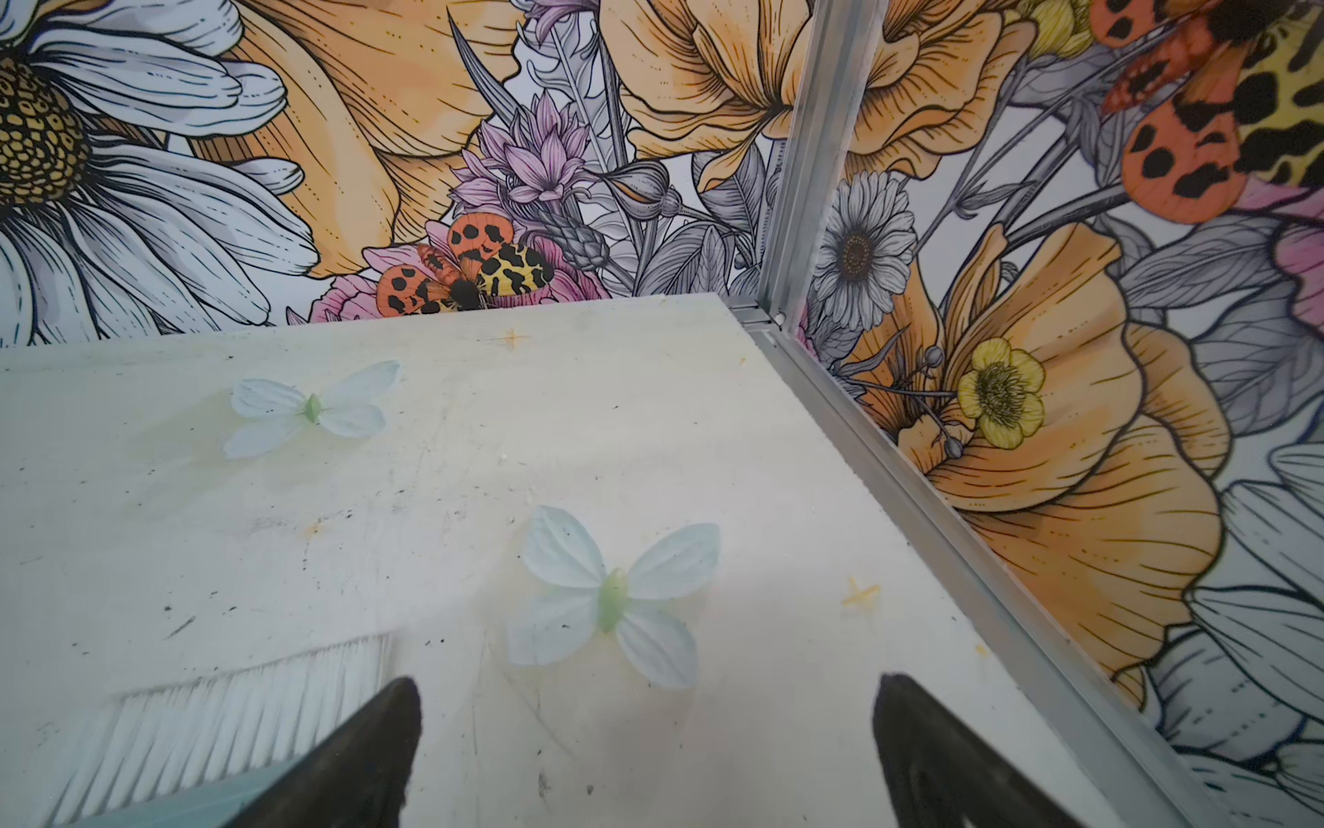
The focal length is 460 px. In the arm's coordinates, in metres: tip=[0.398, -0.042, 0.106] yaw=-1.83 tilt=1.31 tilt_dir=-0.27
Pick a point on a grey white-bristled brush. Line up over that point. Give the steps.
Grey white-bristled brush: at (176, 751)
Where the gripper would land: (632, 826)
Error right in the image ≈ -0.168 m
Error up in the image ≈ 0.021 m
Image right, in the arm's axes = (cos(yaw), sin(yaw)) = (cos(-1.83), sin(-1.83)) = (-0.256, -0.967)
Image up, in the arm's axes = (-sin(yaw), cos(yaw)) = (0.967, -0.256)
Move = error right × image right + error up × image up = -0.168 × (-0.256, -0.967) + 0.021 × (0.967, -0.256) = (0.063, 0.157) m
New position = tip + move = (0.398, -0.042) + (0.063, 0.157) = (0.461, 0.115) m
Length of the move = √(0.063² + 0.157²) = 0.169 m
Lined up before the move (within 0.02 m)? 0.169 ≥ 0.02, so no
